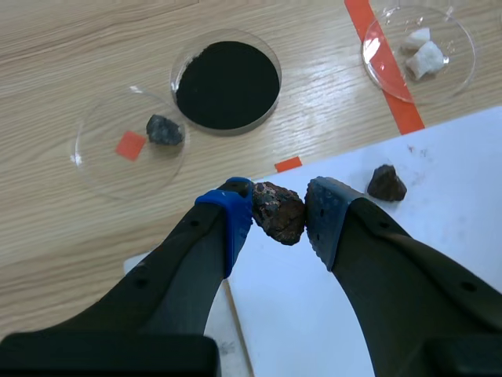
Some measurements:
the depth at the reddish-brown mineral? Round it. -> 0.14 m.
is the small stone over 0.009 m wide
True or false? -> True.
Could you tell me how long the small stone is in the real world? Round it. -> 0.03 m.
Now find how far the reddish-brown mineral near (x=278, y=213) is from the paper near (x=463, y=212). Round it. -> 0.17 m.
